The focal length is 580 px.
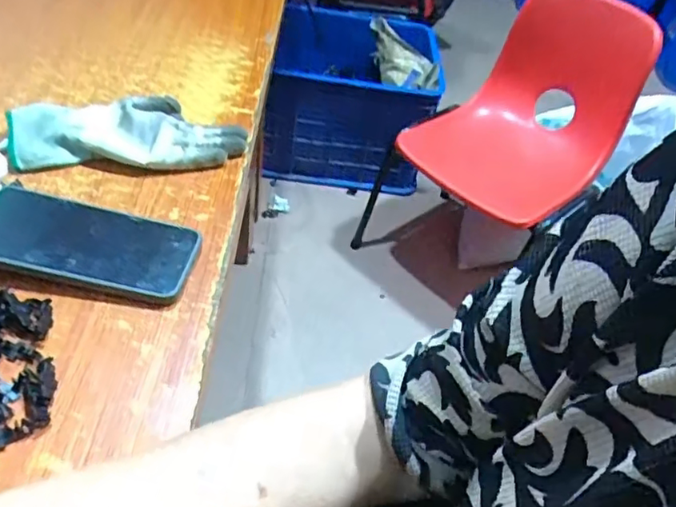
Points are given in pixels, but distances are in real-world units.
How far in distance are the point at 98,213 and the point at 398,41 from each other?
150.7 centimetres

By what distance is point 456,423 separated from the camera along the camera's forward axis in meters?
0.292

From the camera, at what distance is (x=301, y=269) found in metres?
1.350

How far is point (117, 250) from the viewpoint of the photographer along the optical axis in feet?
1.445

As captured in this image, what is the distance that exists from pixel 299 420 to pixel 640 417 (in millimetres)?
189

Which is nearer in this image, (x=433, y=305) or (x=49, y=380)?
(x=49, y=380)

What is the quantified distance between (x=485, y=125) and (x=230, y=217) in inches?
44.31

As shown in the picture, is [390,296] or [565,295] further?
[390,296]

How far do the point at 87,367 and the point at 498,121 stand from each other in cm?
131.2

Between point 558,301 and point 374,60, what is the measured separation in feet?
5.562

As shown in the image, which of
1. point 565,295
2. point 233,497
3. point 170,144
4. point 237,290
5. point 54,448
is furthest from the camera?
point 237,290

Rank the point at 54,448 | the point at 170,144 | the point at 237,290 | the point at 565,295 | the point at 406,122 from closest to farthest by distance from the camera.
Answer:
1. the point at 565,295
2. the point at 54,448
3. the point at 170,144
4. the point at 237,290
5. the point at 406,122

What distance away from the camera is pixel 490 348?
0.901ft

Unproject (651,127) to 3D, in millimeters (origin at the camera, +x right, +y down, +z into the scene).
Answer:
(738, -296, 1350)

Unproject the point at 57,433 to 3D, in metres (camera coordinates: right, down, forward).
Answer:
(-0.168, 0.108, 0.346)

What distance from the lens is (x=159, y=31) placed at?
2.346 ft

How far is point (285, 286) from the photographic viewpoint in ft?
4.510

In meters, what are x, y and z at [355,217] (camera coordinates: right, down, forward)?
(0.051, -0.105, 1.654)

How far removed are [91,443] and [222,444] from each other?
8.9 cm

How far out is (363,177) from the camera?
5.389 feet

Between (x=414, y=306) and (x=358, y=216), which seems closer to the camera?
(x=414, y=306)

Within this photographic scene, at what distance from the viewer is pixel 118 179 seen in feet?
1.726

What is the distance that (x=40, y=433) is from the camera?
344mm
